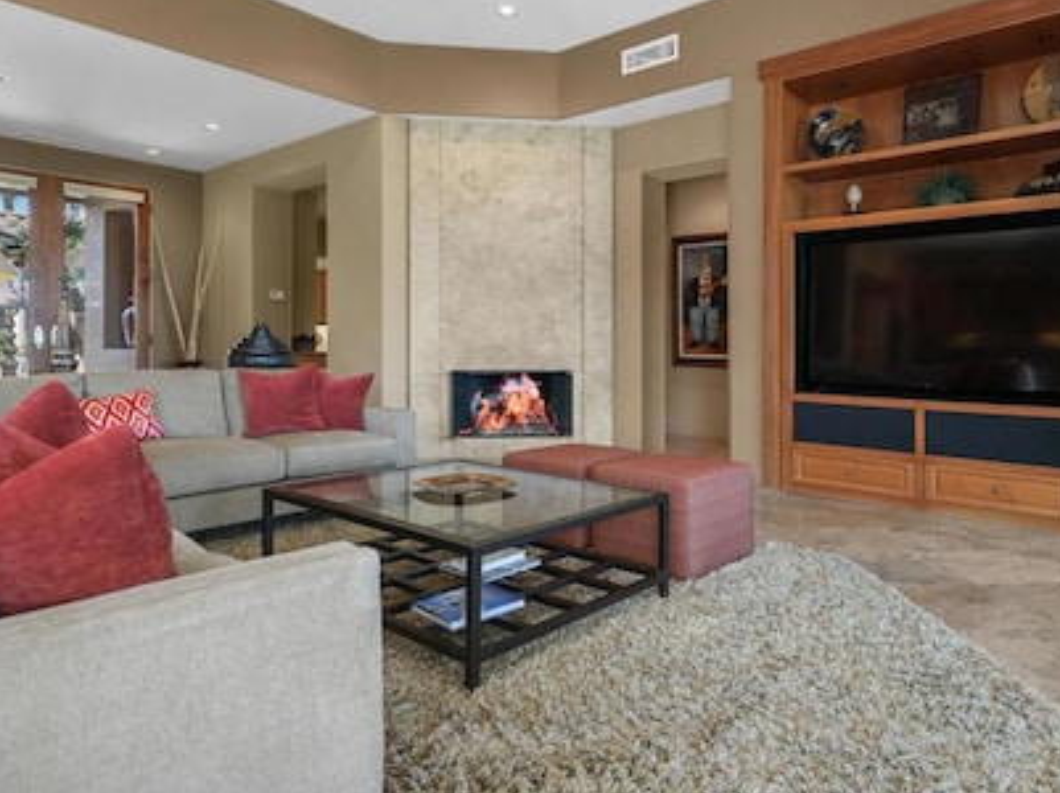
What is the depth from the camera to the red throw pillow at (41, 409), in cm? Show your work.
Edge pixels: (13, 429), (70, 387)
Real size across the line of sight ~ 16.9 cm
Size in pixels = sqrt((70 - 13)**2 + (429 - 387)**2) = 71 px
Focal length ~ 730 px
Distance = focal length * real size / size in pixels = 730 * 16.9 / 71 = 173.8 cm
